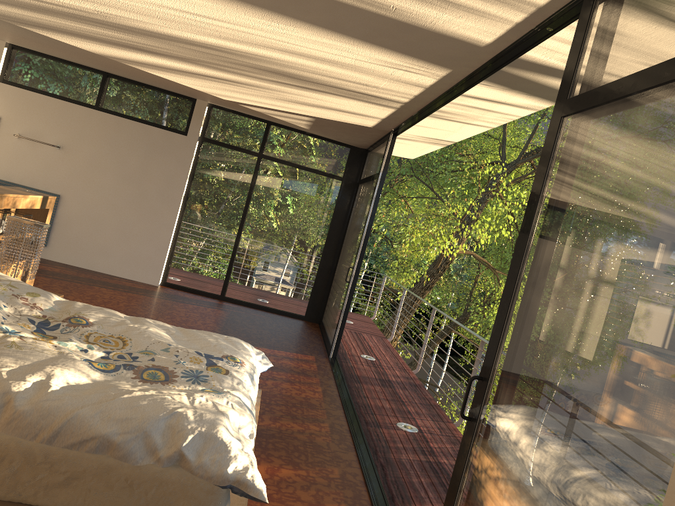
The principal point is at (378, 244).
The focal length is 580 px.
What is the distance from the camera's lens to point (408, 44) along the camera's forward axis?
10.1 feet

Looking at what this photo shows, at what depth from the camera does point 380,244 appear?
176 ft

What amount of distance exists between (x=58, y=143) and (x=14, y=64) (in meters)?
1.10

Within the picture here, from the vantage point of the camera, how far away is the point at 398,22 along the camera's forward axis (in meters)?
2.74

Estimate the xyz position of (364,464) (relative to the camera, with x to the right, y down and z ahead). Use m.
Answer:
(-0.08, 1.36, 3.60)

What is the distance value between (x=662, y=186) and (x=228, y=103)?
204 inches

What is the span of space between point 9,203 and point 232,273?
3.65 metres

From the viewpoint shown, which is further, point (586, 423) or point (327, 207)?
point (327, 207)

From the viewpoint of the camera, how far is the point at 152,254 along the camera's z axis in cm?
753

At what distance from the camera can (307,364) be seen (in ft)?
18.6

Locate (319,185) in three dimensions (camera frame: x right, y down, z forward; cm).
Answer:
(-80, -80, 793)

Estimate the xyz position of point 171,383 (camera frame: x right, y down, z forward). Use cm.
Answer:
(-86, 58, 241)

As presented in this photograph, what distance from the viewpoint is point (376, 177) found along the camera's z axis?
6.32 meters

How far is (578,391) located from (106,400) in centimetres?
156

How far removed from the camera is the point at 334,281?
298 inches

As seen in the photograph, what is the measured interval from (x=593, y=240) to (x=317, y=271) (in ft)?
21.3

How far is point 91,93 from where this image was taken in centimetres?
738

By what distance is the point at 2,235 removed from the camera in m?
3.99

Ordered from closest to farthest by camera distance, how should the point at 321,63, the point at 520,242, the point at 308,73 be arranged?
1. the point at 520,242
2. the point at 321,63
3. the point at 308,73

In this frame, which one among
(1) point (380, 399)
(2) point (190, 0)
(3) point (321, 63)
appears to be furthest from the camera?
(1) point (380, 399)

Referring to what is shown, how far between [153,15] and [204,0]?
489 millimetres

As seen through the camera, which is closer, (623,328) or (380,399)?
(623,328)

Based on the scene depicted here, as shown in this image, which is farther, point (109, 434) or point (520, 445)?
point (109, 434)
